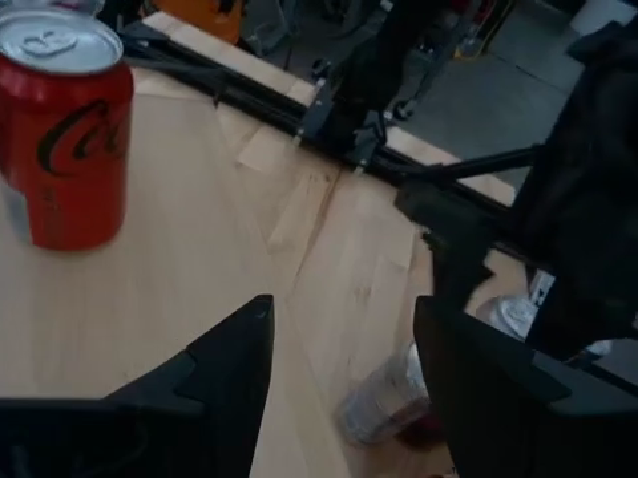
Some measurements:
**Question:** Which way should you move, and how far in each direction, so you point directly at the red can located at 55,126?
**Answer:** 4.9 in to the left / 1.5 in up.

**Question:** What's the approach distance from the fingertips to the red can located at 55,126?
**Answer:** Approx. 3.9 in.

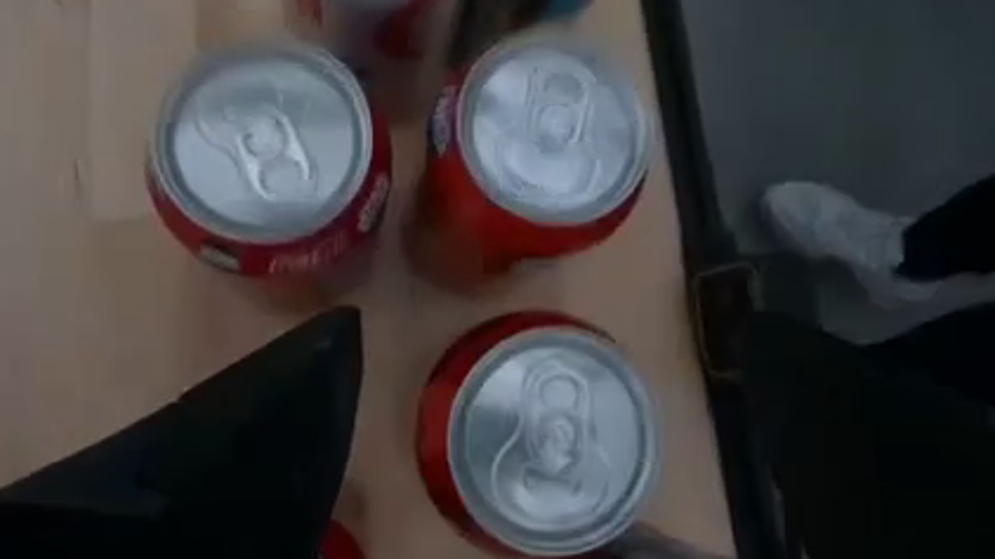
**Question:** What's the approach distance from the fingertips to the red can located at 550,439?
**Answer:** Approx. 2.4 in.

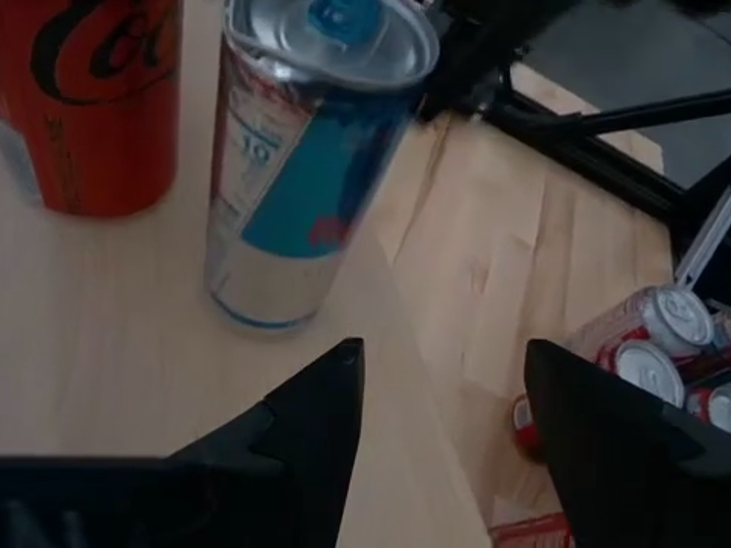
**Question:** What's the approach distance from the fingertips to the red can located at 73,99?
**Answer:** Approx. 2.6 in.

